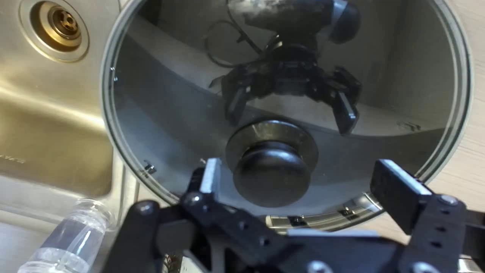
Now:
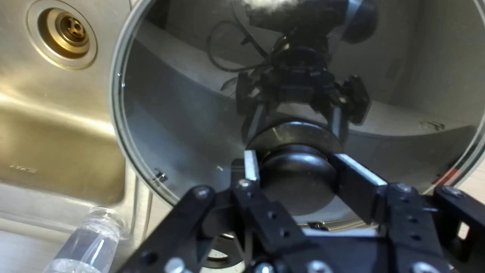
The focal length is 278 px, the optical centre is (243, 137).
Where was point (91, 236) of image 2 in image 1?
[77, 227]
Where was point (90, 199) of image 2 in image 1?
[78, 190]
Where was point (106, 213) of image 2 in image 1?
[93, 205]
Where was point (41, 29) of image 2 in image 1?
[33, 21]
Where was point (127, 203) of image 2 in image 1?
[114, 195]
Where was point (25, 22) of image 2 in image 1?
[17, 14]
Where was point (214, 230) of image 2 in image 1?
on the gripper
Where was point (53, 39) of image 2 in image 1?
[45, 32]
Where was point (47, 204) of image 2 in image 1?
[35, 195]
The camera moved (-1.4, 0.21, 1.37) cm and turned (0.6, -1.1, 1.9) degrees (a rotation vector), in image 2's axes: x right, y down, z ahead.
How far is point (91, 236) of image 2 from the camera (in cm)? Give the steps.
Same point in image 1: (77, 227)
Lens distortion: small
Corrected for the turn = (77, 227) rotated by (-0.6, 1.1, -1.9) degrees = (87, 235)
Parallax in x = 87 - 91 = -4 px, too small to triangulate
Depth by eye: about 44.9 cm
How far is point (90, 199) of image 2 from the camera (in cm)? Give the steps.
Same point in image 1: (78, 190)
Lens distortion: small
Corrected for the turn = (78, 190) rotated by (-0.6, 1.1, -1.9) degrees = (87, 198)
Parallax in x = 87 - 90 = -3 px, too small to triangulate
Depth by eye: about 49.3 cm
